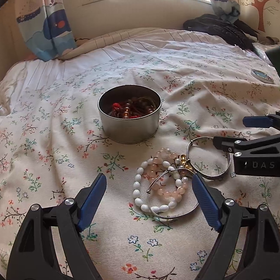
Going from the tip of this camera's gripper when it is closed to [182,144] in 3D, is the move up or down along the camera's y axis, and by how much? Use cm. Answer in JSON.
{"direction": "up", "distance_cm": 2.9}

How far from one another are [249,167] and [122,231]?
130 millimetres

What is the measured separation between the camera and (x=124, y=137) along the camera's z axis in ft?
0.63

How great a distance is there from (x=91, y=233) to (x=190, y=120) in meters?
0.20

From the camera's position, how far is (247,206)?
9.5 cm

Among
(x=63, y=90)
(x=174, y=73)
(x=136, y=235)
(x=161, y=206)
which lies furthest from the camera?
(x=63, y=90)

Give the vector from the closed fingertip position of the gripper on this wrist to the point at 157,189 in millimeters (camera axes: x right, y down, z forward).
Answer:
(12, 22, 15)

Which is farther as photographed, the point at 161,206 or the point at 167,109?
the point at 167,109

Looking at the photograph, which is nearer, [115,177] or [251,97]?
[115,177]

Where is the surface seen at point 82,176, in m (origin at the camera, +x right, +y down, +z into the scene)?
(-0.077, 0.049, 0.161)

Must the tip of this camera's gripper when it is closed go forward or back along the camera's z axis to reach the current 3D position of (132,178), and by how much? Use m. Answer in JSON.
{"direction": "forward", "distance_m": 0.028}

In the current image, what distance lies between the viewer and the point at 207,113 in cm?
21.3

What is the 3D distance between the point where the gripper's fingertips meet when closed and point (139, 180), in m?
0.03

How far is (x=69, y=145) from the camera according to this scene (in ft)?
0.65

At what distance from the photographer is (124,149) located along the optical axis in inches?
7.56

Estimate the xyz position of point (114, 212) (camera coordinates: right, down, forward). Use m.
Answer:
(-0.028, 0.076, 0.123)

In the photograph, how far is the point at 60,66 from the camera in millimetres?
566

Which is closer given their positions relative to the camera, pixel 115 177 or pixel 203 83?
pixel 115 177

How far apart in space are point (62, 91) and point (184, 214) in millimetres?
443

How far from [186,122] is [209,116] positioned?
5.0cm

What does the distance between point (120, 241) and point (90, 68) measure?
561 millimetres

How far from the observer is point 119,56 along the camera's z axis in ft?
1.67

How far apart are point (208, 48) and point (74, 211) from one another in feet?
2.52

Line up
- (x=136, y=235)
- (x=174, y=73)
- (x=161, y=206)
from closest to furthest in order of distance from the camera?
(x=136, y=235), (x=161, y=206), (x=174, y=73)

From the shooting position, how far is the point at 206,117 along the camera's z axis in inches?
8.18

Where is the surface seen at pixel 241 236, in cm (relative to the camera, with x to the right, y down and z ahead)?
(10.1, 9.9, 7.7)

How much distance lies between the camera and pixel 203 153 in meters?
0.17
